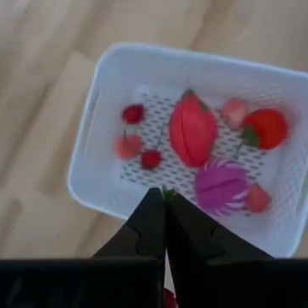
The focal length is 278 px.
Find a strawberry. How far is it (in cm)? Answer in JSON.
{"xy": [264, 127], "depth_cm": 25.8}
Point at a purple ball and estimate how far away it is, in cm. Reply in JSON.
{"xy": [221, 186], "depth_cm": 25.2}
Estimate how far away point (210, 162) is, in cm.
26.6
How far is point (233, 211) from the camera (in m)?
0.26
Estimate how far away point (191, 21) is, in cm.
31.5
